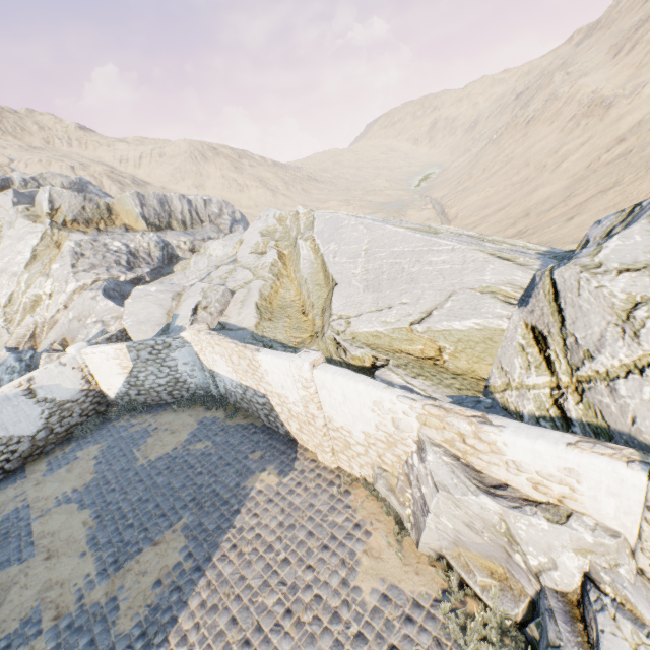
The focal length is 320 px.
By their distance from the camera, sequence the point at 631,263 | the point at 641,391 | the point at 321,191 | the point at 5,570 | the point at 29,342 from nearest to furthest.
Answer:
the point at 641,391 → the point at 631,263 → the point at 5,570 → the point at 29,342 → the point at 321,191

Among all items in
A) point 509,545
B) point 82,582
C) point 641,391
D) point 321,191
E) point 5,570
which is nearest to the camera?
point 641,391

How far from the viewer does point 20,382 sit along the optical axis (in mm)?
12180

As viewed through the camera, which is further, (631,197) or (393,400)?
(631,197)

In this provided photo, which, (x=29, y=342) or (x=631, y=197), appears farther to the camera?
(x=631, y=197)

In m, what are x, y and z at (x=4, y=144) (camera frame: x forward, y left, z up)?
(70.69, 69.69, 39.21)

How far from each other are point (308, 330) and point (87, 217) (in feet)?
93.7

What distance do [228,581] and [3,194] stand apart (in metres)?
44.9

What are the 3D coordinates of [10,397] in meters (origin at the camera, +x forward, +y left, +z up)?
(11.94, 11.55, -2.67)

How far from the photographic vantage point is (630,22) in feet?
245

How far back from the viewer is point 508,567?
5.14 meters

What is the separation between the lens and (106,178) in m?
61.6

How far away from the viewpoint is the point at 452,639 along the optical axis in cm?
508

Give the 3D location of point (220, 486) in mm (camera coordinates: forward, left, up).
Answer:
(9047, 2898, -4509)

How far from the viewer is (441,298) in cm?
906

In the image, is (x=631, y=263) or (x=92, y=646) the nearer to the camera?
(x=631, y=263)

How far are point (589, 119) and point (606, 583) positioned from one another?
208ft

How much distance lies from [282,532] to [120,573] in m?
3.80

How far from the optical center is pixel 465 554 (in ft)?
18.4

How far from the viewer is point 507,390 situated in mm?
6578

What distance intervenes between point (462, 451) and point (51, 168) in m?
83.2

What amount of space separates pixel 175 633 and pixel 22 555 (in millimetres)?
5650

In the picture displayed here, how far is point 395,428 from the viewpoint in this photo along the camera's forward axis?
6418mm
